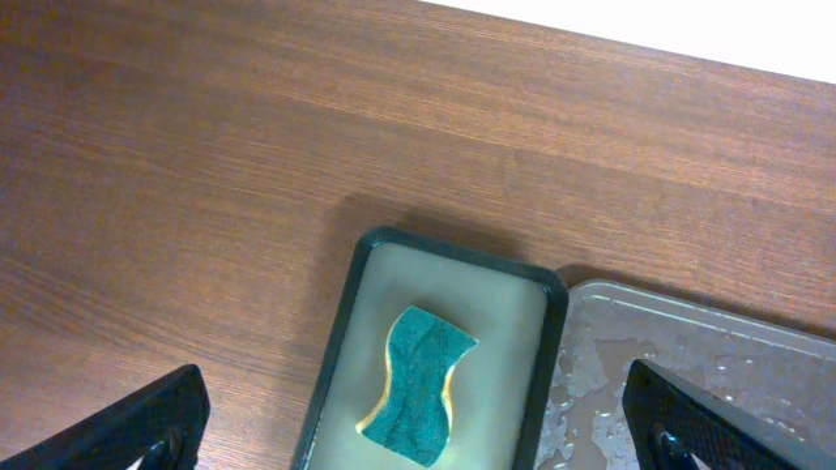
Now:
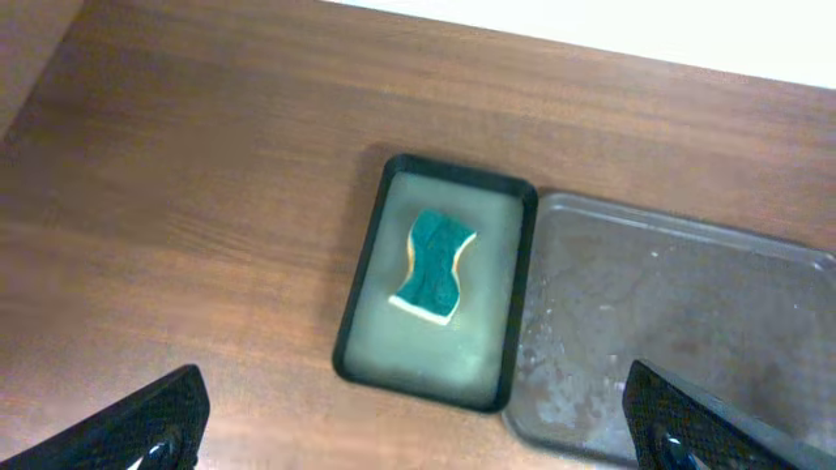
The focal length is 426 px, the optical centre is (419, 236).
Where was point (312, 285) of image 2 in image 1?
[261, 395]
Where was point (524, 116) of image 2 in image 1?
[558, 157]
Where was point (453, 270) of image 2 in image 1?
[444, 396]
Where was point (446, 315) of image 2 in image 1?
[430, 464]
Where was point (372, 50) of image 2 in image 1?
[356, 53]
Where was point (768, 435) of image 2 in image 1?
on the gripper
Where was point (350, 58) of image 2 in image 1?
[325, 65]
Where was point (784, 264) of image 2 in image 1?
out of view
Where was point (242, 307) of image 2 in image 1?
hidden
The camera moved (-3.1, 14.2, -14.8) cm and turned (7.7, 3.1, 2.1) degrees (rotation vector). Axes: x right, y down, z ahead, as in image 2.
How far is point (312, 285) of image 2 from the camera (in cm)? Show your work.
In image 1: (261, 395)
Lens distortion: small
Without the rotation = (261, 395) rotated by (-7.7, -3.1, -2.1) degrees = (231, 476)
Shift in y = 476 - 285 = 191 px
Pixels from centre = 476 - 236 = 240 px
Depth = (focal length · move down - pixels from centre · move ahead) / shift = (426 · 14.2 - 240 · (-14.8)) / 191 = (6049.2 - (-3552)) / 191 = 9601.2 / 191 = 50.3 cm
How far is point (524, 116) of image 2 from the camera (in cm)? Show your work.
In image 1: (558, 157)
Lens distortion: small
Without the rotation = (558, 157) rotated by (-7.7, -3.1, -2.1) degrees = (529, 211)
Shift in y = 211 - 116 = 95 px
Pixels from centre = 211 - 236 = -25 px
Depth = (focal length · move down - pixels from centre · move ahead) / shift = (426 · 14.2 - (-25) · (-14.8)) / 95 = (6049.2 - 370) / 95 = 5679.2 / 95 = 59.8 cm
